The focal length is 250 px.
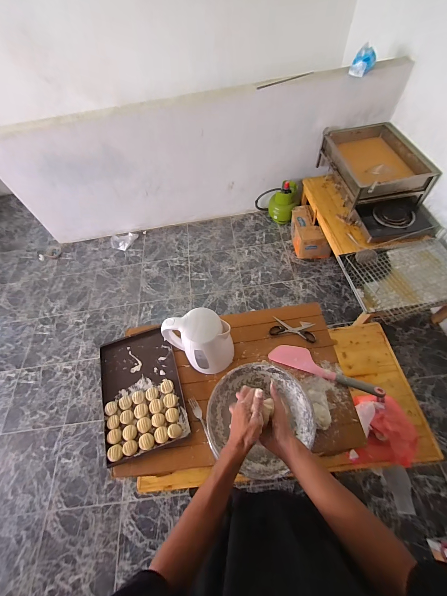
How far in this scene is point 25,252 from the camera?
2.260 m

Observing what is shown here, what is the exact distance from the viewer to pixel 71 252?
86.99 inches

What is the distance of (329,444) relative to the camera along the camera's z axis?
2.217 ft

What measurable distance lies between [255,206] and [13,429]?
228.2cm

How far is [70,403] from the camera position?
61.51 inches

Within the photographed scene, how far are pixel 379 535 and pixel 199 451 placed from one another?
1.446 ft

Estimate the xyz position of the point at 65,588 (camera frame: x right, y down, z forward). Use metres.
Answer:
(-0.693, 1.278, 1.101)

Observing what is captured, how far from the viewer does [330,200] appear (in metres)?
1.781

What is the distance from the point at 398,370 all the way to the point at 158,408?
1071mm

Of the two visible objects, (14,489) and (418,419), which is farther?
(14,489)

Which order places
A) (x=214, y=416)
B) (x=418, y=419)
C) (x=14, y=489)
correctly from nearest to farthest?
(x=214, y=416) < (x=418, y=419) < (x=14, y=489)

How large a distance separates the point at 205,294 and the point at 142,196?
0.940 metres

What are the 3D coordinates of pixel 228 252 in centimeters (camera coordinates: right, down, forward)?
(4.0, -37.0, 205.3)

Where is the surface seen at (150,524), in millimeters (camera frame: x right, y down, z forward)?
(-353, 1090, 1206)

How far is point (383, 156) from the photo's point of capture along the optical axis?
159.6cm

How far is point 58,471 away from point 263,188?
7.457 ft

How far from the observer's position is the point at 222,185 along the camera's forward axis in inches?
78.41

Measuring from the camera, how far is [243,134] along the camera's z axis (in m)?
1.715

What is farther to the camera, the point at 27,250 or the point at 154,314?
the point at 27,250

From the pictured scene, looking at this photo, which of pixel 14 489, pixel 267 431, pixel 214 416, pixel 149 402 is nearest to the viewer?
pixel 267 431

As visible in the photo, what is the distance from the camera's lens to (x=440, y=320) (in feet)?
5.124

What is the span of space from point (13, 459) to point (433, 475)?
2.184 metres

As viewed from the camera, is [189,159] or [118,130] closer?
[118,130]
